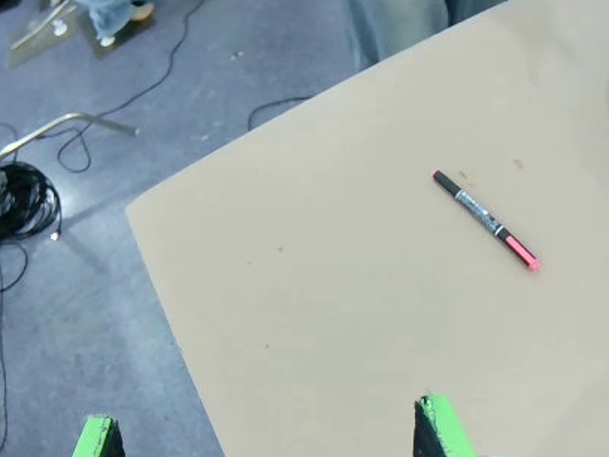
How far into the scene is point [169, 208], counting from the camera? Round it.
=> roughly 0.6 metres
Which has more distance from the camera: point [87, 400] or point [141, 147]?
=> point [141, 147]
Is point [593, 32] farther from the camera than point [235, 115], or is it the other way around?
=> point [235, 115]
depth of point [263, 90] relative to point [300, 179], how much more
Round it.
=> roughly 1.2 metres
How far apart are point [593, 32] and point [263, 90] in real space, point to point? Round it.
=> roughly 1.3 metres
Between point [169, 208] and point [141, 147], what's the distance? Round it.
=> roughly 1.3 metres
